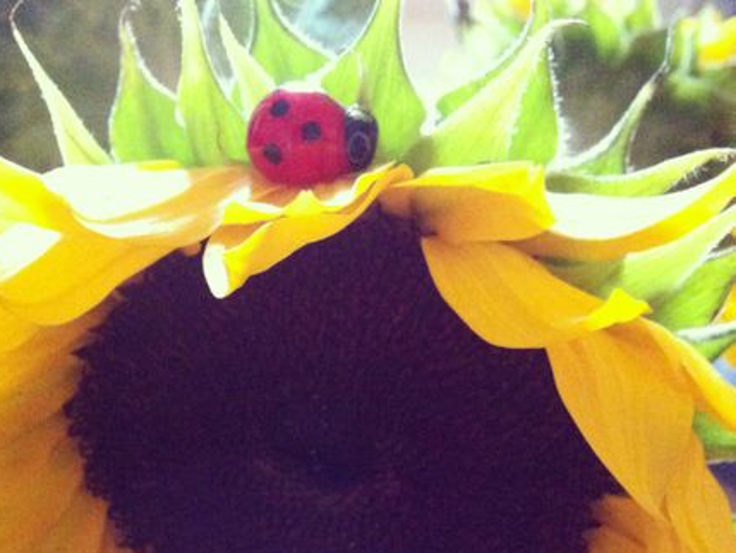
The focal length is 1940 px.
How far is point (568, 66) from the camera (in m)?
0.435
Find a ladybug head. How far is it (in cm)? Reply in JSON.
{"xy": [359, 136], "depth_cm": 32.8}
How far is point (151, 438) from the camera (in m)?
0.382
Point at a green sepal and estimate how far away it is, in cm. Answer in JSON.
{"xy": [486, 114], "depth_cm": 32.5}
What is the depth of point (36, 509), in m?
0.391
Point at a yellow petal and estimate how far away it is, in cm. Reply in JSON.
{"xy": [518, 296], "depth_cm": 32.0}
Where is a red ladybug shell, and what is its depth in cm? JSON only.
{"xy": [299, 138], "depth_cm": 31.8}
